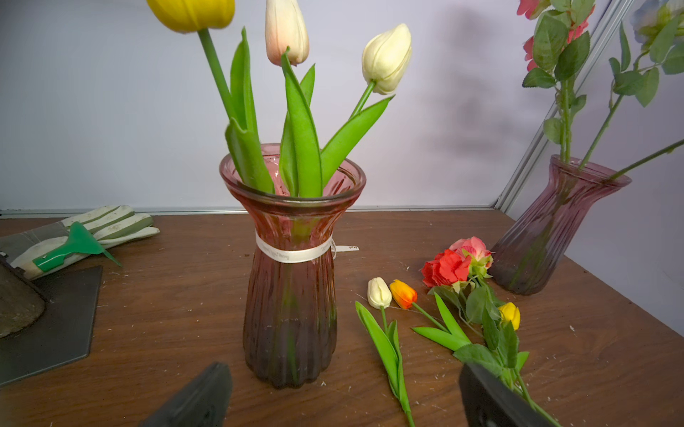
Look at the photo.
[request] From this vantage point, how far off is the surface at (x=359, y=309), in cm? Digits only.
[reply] 31.2
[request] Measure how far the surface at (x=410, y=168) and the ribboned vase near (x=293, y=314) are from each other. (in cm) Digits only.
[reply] 50.8
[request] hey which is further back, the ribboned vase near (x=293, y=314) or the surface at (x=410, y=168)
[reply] surface at (x=410, y=168)
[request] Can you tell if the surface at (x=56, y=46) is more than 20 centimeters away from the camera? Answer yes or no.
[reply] Yes
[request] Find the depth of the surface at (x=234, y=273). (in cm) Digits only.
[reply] 36.9
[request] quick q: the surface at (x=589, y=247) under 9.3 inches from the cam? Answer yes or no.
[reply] No
